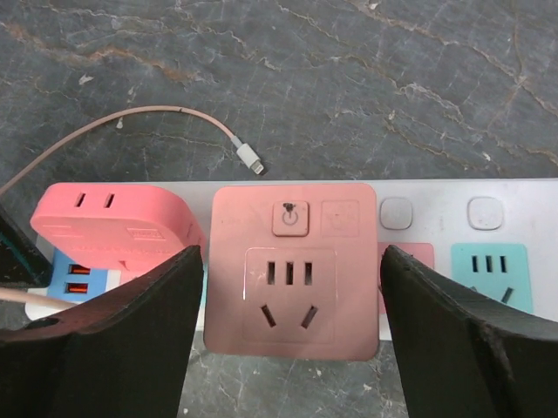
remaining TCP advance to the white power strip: 1.1 inches
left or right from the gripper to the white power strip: right
